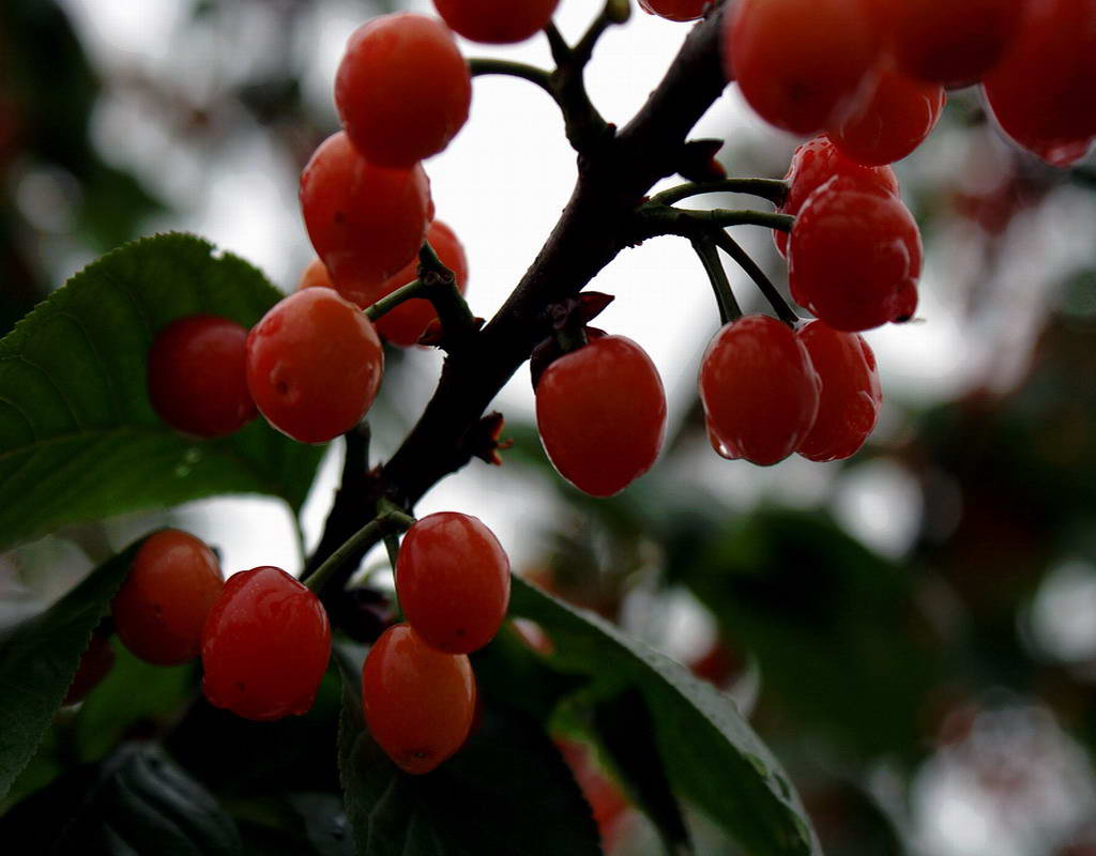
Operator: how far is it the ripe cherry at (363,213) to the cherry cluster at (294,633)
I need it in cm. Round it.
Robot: 5 centimetres
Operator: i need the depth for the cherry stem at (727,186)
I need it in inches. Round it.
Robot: 8 inches
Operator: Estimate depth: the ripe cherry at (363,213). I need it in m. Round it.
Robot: 0.20 metres
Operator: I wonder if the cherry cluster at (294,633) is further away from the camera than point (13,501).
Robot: no
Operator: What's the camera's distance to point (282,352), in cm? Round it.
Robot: 20 centimetres
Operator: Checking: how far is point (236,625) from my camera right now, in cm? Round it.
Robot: 21 centimetres
